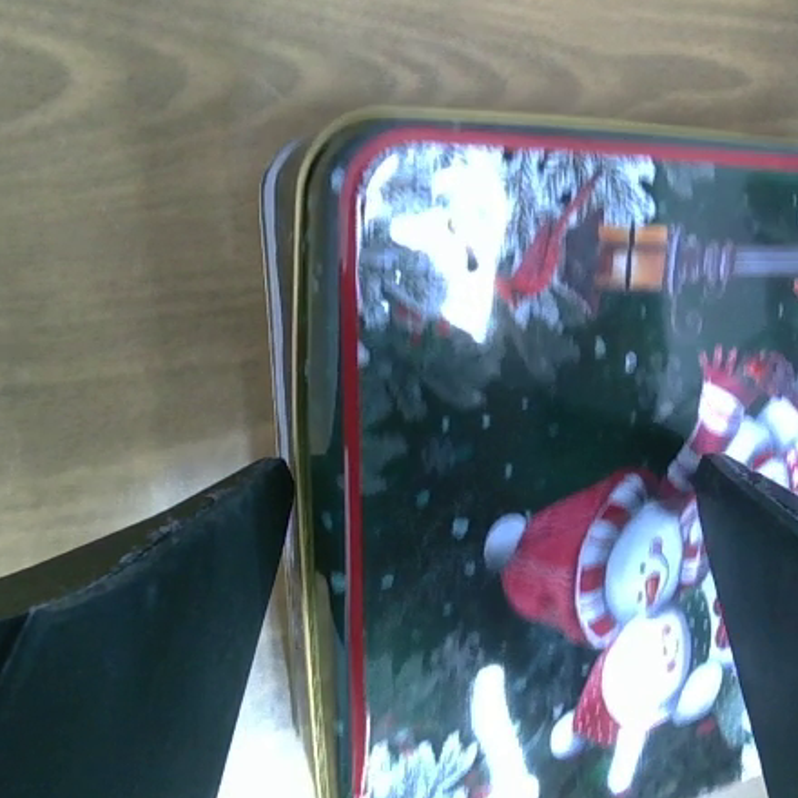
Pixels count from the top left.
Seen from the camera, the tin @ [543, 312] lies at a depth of 12.9 cm.
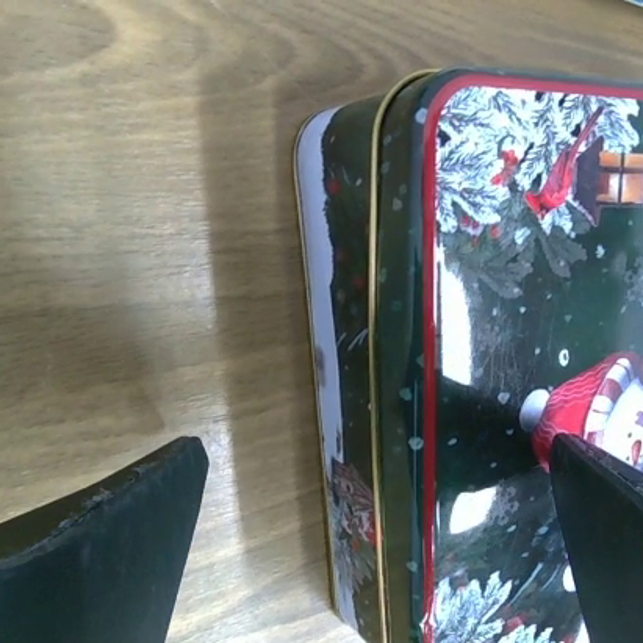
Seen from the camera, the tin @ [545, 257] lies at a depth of 12.7 cm.
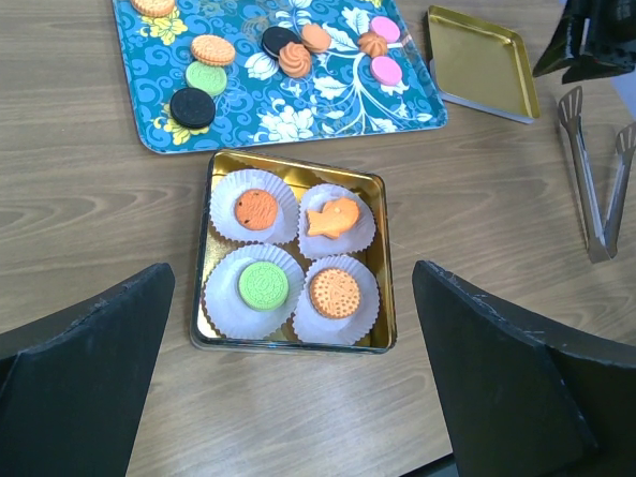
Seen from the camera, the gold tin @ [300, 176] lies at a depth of 42.1 cm.
